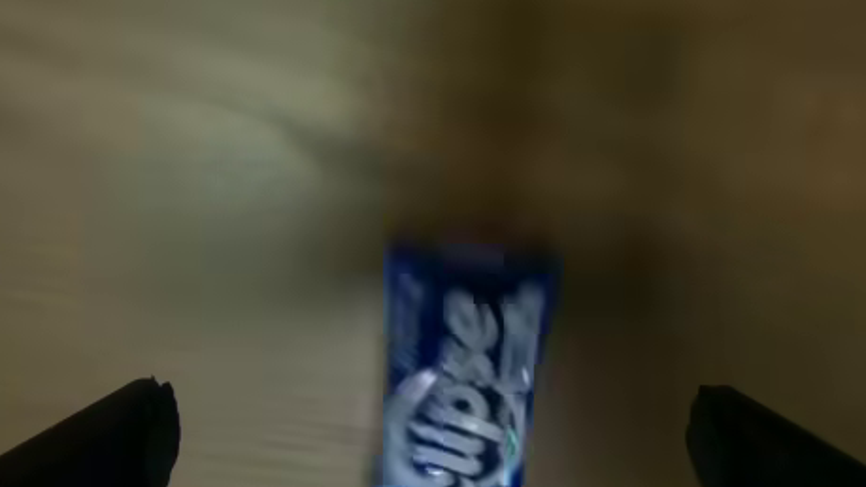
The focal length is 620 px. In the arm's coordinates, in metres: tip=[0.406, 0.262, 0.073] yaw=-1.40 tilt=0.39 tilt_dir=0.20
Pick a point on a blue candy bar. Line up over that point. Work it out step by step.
Blue candy bar: at (463, 406)
Where the gripper would land: (446, 293)
Gap right in the picture ≈ 0.005 m
Gap up in the picture ≈ -0.028 m
Picture right, in the arm's axes = (cos(yaw), sin(yaw)) = (cos(-1.40), sin(-1.40)) = (0.170, -0.985)
Picture up, in the arm's axes = (-sin(yaw), cos(yaw)) = (0.985, 0.170)
Move = gap right × picture right + gap up × picture up = 0.005 × (0.170, -0.985) + (-0.028) × (0.985, 0.170) = (-0.027, -0.010) m
Target = tip + move = (0.406, 0.262) + (-0.027, -0.010) = (0.379, 0.252) m
Distance to move = √((-0.027)² + (-0.010)²) = 0.029 m
Already lined up (within 0.02 m)? 0.029 ≥ 0.02, so no
